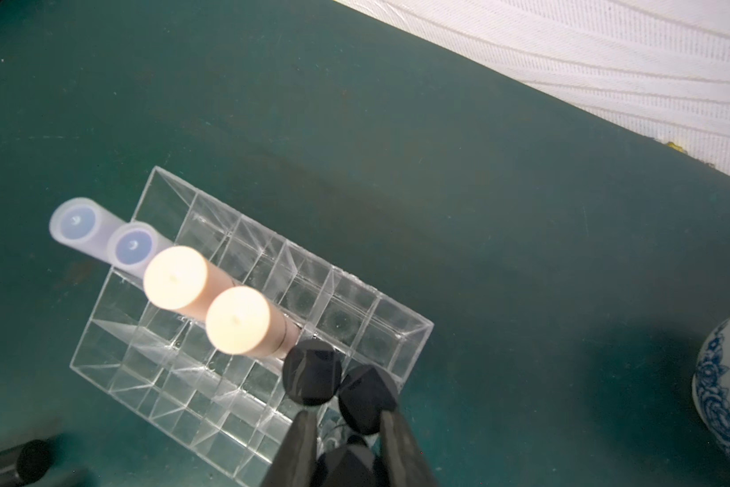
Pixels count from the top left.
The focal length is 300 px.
1. Distance between end-effector fingertips and the black-capped tube seen at (348, 484)?
The black-capped tube seen at (348, 484) is 2.7cm away.
